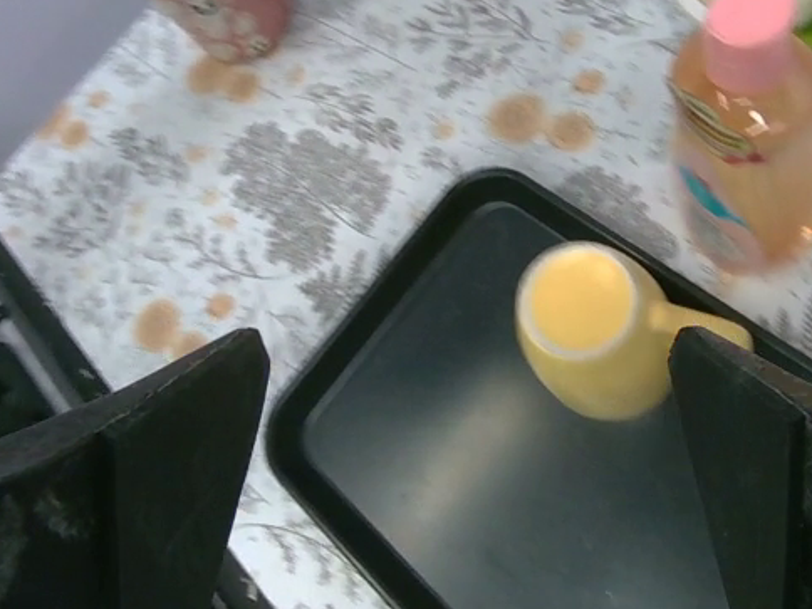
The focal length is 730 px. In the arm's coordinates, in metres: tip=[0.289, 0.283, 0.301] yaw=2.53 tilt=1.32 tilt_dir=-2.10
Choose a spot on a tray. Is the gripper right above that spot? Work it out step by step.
Tray: at (510, 510)
Where the gripper would land: (635, 493)
Gap right in the picture ≈ -0.070 m
Gap up in the picture ≈ -0.006 m
Picture right, in the arm's axes = (cos(yaw), sin(yaw)) = (cos(2.53), sin(2.53)) = (-0.819, 0.574)
Picture up, in the arm's axes = (-sin(yaw), cos(yaw)) = (-0.574, -0.819)
Move = gap right · picture right + gap up · picture up = -0.070 · (-0.819, 0.574) + (-0.006) · (-0.574, -0.819) = (0.061, -0.035) m
Goal = tip + move = (0.289, 0.283) + (0.061, -0.035) = (0.350, 0.248) m
Distance to move = √(0.061² + (-0.035)²) = 0.070 m
Lined up (within 0.02 m)? 0.070 ≥ 0.02, so no
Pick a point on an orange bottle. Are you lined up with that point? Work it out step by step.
Orange bottle: at (749, 83)
Where the gripper would land: (635, 493)
Gap right in the picture ≈ 0.074 m
Gap up in the picture ≈ 0.120 m
Picture right, in the arm's axes = (cos(yaw), sin(yaw)) = (cos(2.53), sin(2.53)) = (-0.819, 0.574)
Picture up, in the arm's axes = (-sin(yaw), cos(yaw)) = (-0.574, -0.819)
Move = gap right · picture right + gap up · picture up = 0.074 · (-0.819, 0.574) + 0.120 · (-0.574, -0.819) = (-0.129, -0.056) m
Goal = tip + move = (0.289, 0.283) + (-0.129, -0.056) = (0.160, 0.227) m
Distance to move = √((-0.129)² + (-0.056)²) = 0.141 m
Lined up (within 0.02 m)? 0.141 ≥ 0.02, so no
